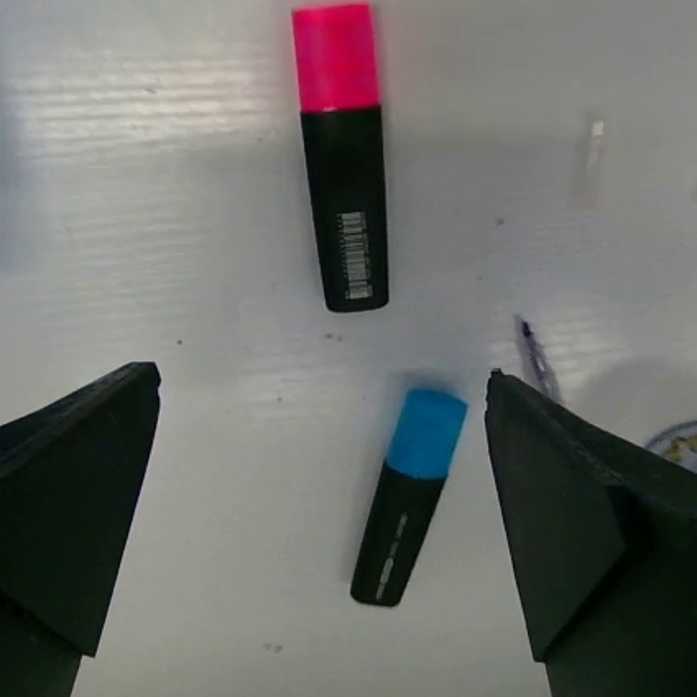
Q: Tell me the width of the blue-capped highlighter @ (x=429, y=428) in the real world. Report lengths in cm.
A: 2.6 cm
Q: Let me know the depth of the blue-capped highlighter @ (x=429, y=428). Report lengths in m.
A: 0.256 m
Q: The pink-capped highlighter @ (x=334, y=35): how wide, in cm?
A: 2.6 cm
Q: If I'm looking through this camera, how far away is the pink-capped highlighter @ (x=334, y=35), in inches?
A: 8.0 in
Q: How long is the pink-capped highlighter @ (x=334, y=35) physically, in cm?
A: 10.3 cm
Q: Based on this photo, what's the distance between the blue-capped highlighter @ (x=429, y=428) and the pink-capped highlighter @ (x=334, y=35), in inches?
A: 5.8 in
